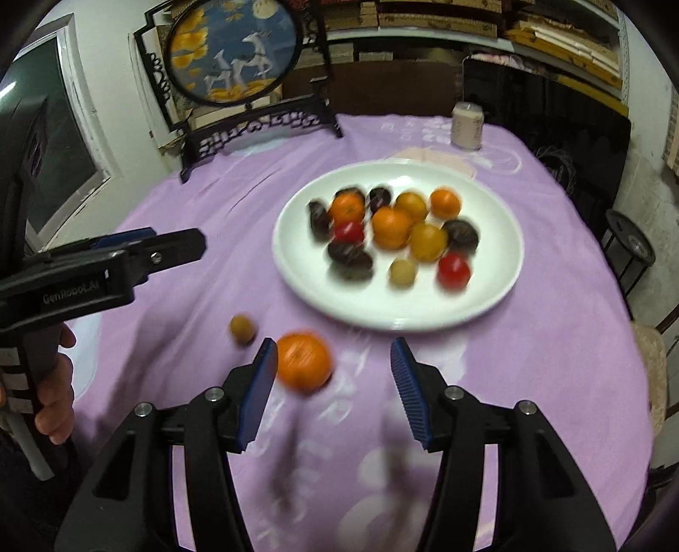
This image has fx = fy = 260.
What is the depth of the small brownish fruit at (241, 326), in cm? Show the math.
Actual span ≈ 2.7 cm
Edges: (236, 315), (250, 344)
Span in pixels = √((250 − 236)² + (344 − 315)²) = 32 px
Depth = focal length × actual span ÷ span in pixels = 260 × 2.7 ÷ 32 = 21.9 cm
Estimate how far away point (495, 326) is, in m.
0.190
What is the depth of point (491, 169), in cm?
35.8
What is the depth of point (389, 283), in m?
0.233
